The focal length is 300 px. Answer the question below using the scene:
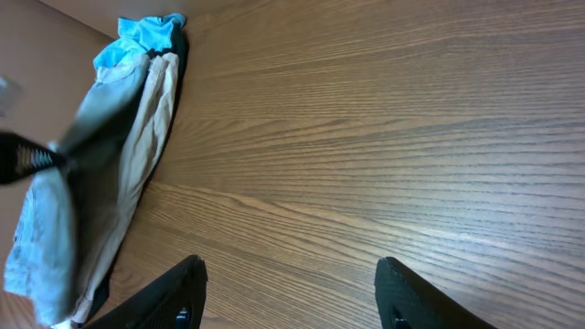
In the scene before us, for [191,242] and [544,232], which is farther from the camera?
[191,242]

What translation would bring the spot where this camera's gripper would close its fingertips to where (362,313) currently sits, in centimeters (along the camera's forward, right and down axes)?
(21.1, 7.6, 12.1)

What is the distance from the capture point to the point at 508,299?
252 mm

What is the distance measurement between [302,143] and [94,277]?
449 mm

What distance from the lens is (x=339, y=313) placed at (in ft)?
1.04

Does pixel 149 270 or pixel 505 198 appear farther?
pixel 149 270

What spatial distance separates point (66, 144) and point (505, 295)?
0.66m

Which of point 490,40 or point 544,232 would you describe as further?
point 490,40

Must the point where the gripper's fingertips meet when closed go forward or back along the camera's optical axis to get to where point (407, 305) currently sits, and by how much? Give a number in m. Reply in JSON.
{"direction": "back", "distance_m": 0.024}

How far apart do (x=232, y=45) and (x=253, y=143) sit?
8.85 inches

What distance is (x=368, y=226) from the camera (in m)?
0.33

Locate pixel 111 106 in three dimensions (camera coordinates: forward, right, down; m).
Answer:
(0.591, -0.359, -0.114)

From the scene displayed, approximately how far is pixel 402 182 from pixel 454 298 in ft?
0.40

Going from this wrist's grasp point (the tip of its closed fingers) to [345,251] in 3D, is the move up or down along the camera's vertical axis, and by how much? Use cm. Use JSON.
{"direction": "down", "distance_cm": 6.5}

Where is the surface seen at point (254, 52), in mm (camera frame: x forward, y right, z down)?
(519, -62, -194)

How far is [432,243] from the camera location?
0.29m

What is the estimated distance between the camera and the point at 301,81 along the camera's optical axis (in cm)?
44.4

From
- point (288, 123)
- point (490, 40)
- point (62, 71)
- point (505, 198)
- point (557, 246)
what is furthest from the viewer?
point (62, 71)

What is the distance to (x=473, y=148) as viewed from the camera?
0.30 meters

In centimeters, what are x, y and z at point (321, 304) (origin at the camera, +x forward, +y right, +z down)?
(33.1, 3.5, 15.9)

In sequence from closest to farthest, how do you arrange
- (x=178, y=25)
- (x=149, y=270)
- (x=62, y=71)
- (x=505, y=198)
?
(x=505, y=198) → (x=149, y=270) → (x=178, y=25) → (x=62, y=71)

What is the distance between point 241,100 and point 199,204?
18.4cm

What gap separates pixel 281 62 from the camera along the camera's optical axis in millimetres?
477

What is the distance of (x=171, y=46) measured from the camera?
0.63 metres

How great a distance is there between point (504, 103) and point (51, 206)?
2.033ft

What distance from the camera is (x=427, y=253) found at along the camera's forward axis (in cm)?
29.3

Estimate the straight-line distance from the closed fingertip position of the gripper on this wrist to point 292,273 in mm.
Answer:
283
